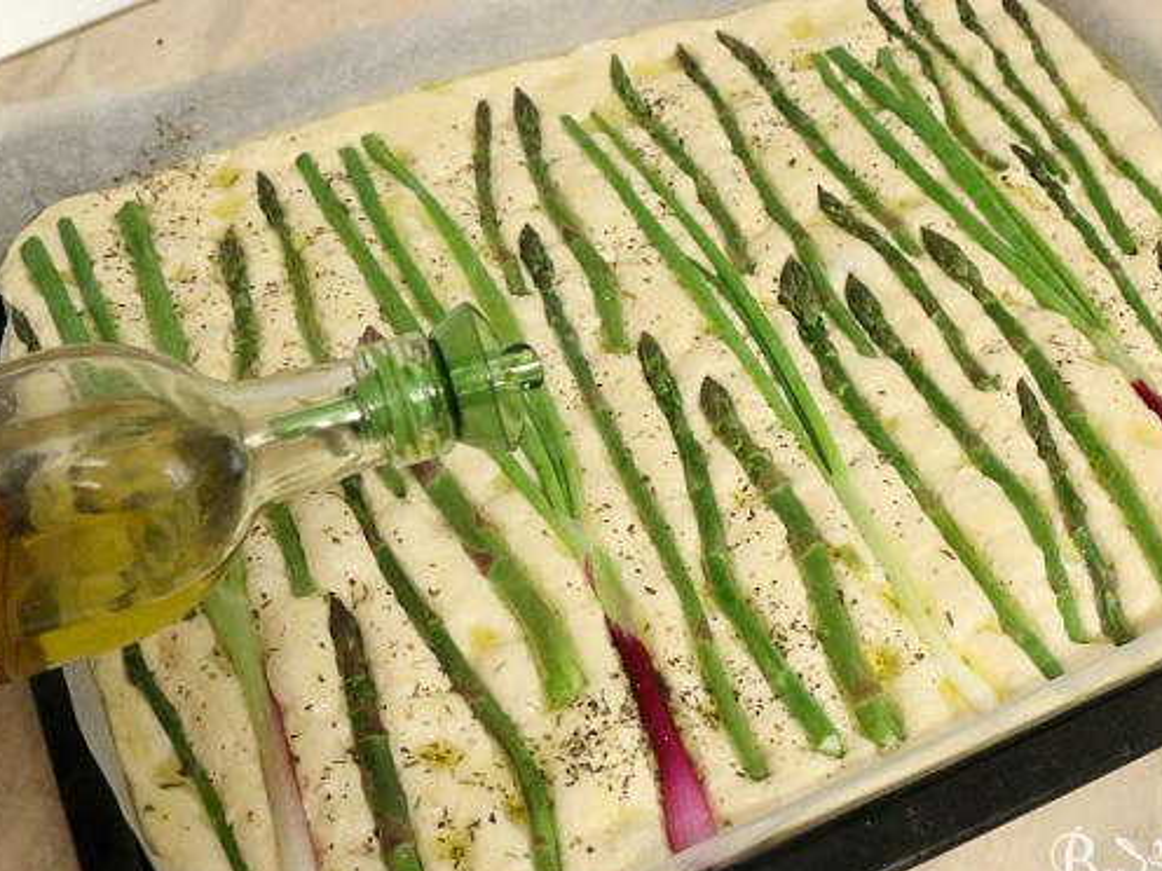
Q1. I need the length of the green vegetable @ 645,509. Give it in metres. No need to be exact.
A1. 0.19 m.

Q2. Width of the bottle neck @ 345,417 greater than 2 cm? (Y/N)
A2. Y.

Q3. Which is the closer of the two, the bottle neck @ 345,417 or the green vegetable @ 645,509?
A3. The bottle neck.

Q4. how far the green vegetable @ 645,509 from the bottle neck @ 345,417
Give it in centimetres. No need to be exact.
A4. 16 cm.

